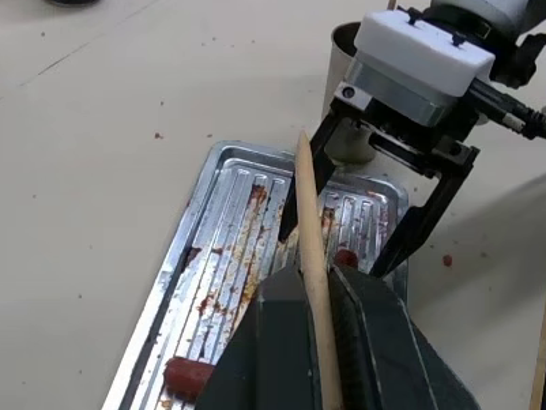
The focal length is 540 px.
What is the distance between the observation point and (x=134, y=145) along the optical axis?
14.87 inches

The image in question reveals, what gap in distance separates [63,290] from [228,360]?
0.782ft

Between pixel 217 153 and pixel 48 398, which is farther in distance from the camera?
pixel 217 153

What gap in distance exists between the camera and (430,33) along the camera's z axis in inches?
9.25

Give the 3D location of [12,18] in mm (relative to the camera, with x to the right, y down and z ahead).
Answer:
(-227, -162, 480)

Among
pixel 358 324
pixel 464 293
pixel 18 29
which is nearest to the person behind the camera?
pixel 358 324

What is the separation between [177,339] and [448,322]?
0.514ft

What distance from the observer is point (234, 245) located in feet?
1.054

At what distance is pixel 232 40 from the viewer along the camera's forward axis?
499mm

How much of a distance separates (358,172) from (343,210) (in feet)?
0.155

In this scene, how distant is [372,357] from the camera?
0.217 ft

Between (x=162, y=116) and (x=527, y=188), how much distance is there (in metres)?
0.280

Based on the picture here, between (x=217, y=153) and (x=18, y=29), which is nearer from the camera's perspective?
(x=217, y=153)

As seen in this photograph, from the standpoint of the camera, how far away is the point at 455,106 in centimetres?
24.2

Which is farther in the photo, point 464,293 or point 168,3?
point 168,3

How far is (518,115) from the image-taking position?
0.749 ft

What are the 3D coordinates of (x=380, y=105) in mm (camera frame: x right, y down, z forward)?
(49, -46, 255)

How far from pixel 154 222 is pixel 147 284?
0.046m

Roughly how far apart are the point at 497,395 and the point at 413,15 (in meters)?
0.200

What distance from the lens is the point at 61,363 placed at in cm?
25.4

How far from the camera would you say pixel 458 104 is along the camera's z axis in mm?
241

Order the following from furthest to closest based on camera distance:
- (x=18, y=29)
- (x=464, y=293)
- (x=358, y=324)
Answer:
(x=18, y=29), (x=464, y=293), (x=358, y=324)

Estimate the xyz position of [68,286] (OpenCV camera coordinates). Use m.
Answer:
(-0.110, 0.044, 0.285)
